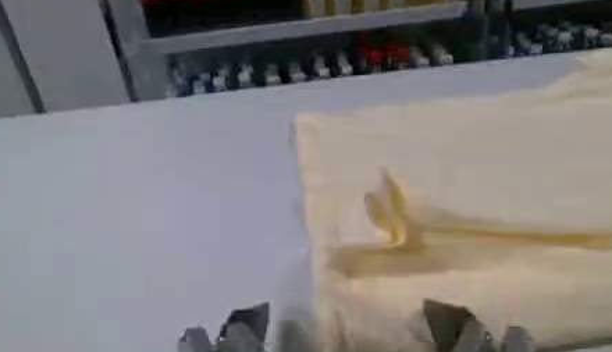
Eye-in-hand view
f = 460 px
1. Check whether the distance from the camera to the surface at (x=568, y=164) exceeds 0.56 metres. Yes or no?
No.
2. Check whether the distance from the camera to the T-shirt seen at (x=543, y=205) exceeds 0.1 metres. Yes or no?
Yes.
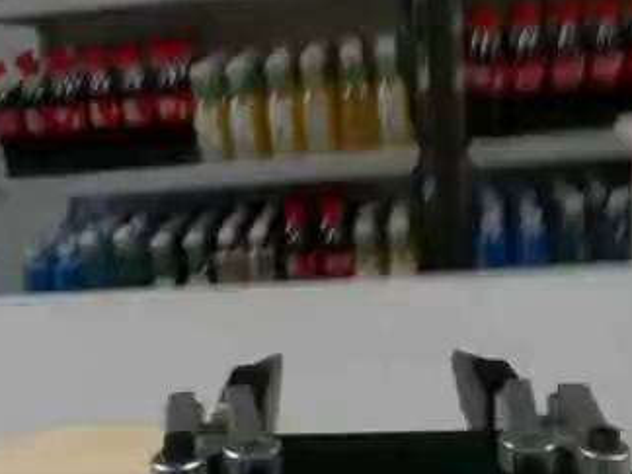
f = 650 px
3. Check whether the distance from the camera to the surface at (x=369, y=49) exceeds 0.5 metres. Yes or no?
Yes.
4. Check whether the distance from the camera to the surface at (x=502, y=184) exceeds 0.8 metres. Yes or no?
Yes.
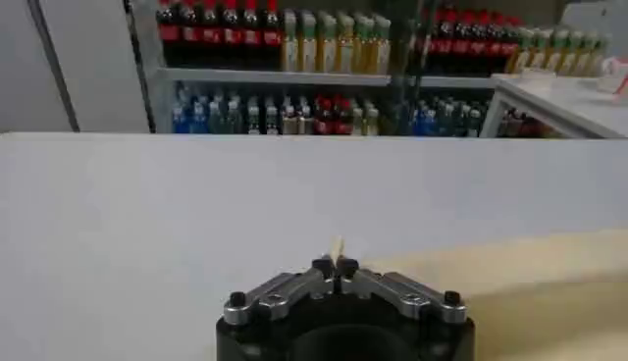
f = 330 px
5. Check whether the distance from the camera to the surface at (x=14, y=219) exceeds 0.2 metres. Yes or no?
Yes.
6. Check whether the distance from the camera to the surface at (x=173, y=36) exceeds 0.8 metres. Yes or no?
Yes.
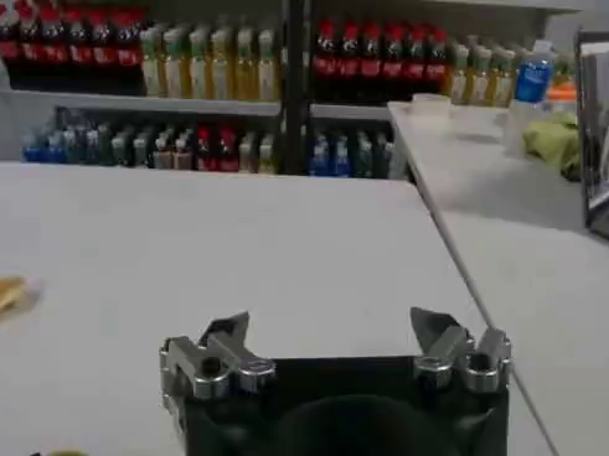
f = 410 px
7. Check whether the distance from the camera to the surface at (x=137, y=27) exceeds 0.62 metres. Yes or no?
Yes.
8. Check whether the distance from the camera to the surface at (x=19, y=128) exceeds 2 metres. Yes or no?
No.
